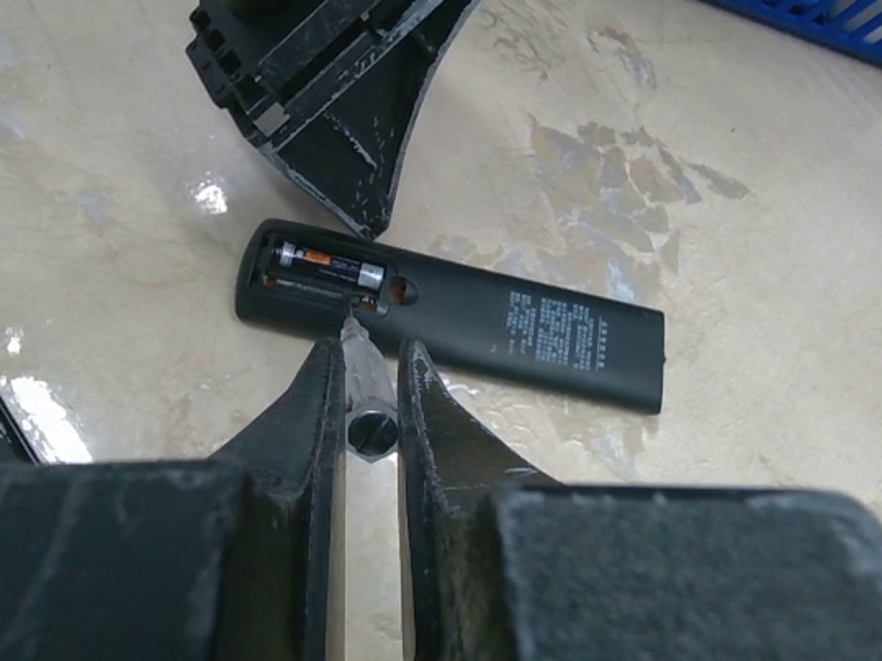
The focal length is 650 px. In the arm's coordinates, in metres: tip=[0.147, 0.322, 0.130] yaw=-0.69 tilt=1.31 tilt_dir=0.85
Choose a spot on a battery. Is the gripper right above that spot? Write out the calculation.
Battery: pixel (354, 272)
Going straight down, the gripper lands at: (344, 445)
Gap right in the picture ≈ 0.001 m
Gap up in the picture ≈ 0.066 m
Picture right, in the arm's axes = (cos(yaw), sin(yaw)) = (cos(-0.69), sin(-0.69)) = (0.771, -0.637)
Picture up, in the arm's axes = (-sin(yaw), cos(yaw)) = (0.637, 0.771)
Move = gap right × picture right + gap up × picture up = 0.001 × (0.771, -0.637) + 0.066 × (0.637, 0.771) = (0.043, 0.050) m
New position = tip + move = (0.147, 0.322) + (0.043, 0.050) = (0.190, 0.372) m
Distance to move = √(0.043² + 0.050²) = 0.066 m
Lined up (within 0.02 m)? 0.066 ≥ 0.02, so no
